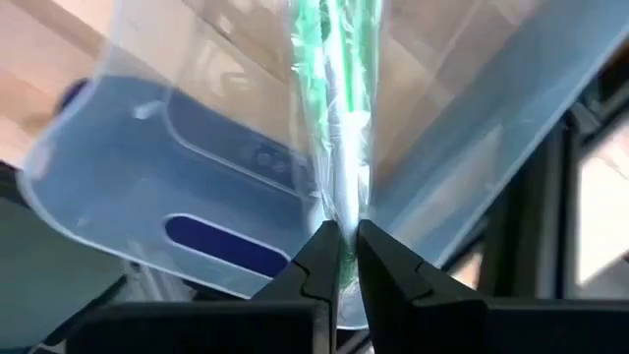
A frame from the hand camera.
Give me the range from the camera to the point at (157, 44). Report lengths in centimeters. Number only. 16.4
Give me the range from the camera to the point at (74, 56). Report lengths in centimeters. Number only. 16.4
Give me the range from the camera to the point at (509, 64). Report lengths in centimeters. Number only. 16.7
